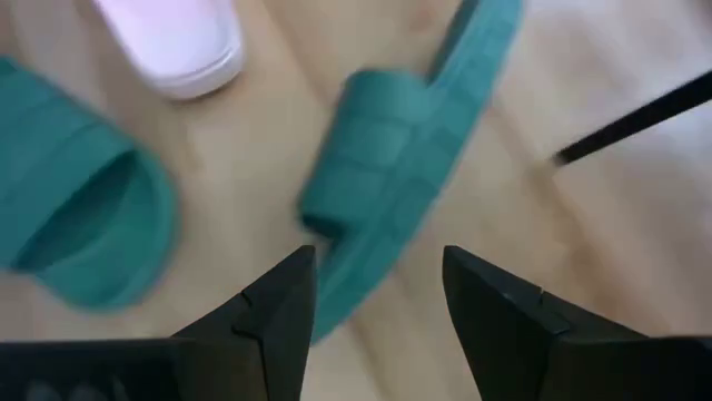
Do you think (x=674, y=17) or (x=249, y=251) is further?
(x=674, y=17)

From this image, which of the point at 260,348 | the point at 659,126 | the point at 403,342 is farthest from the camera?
the point at 659,126

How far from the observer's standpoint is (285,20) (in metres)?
0.284

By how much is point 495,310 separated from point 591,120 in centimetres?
26.1

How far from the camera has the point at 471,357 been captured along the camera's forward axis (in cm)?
8.9

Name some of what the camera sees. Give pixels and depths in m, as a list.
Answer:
- edge-standing teal slide (389, 167): 0.157 m

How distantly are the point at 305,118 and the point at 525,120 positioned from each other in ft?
0.541

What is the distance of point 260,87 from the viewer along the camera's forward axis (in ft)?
0.889

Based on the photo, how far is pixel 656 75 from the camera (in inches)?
11.19

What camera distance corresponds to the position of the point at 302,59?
27.7 cm

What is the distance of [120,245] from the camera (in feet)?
0.740

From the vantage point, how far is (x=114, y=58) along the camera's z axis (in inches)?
10.75

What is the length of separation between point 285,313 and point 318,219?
3.36 inches

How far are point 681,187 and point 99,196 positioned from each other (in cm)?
40.2

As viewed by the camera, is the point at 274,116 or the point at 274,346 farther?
the point at 274,116

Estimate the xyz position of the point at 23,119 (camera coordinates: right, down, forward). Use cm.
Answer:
(-18.6, -4.4, 20.2)

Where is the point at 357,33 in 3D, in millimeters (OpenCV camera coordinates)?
(2, -128, 283)

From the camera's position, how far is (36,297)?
236mm
